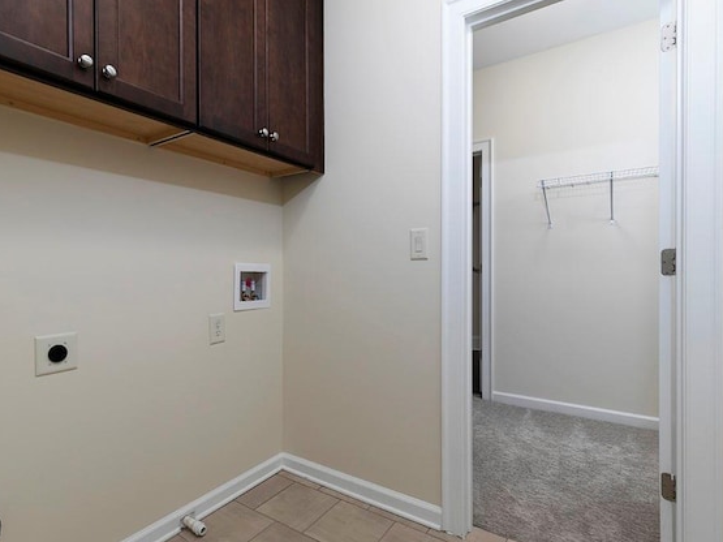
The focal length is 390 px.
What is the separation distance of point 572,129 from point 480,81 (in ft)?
2.71

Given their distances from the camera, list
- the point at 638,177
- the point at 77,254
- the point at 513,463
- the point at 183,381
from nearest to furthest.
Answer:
the point at 77,254
the point at 183,381
the point at 513,463
the point at 638,177

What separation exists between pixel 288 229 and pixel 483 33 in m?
1.98

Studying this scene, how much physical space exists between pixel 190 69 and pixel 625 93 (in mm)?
2763

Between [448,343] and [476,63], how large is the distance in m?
2.54

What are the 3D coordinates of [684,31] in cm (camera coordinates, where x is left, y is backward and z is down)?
(-95, -120, -70)

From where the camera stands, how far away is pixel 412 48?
5.33 ft

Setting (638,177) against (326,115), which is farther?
(638,177)

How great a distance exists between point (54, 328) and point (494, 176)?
293cm

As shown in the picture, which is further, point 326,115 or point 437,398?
point 326,115

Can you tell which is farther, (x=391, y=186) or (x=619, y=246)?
(x=619, y=246)

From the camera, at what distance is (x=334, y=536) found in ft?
4.88

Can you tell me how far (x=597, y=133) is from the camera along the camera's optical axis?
9.04ft

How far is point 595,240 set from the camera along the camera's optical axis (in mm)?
2762

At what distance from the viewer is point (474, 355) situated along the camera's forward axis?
3.65m

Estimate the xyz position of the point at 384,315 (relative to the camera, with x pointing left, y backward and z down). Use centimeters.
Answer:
(-10, -169, 19)

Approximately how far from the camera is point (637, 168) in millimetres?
2635

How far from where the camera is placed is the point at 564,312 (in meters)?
2.87

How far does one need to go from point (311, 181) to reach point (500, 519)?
1.69m

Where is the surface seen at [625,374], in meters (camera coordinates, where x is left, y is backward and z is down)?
(-1.74, -2.67, 0.69)

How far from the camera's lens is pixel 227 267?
5.56ft

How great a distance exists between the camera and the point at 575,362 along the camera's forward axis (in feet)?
9.28

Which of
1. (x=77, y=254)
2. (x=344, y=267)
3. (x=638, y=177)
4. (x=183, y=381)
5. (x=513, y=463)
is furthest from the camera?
(x=638, y=177)
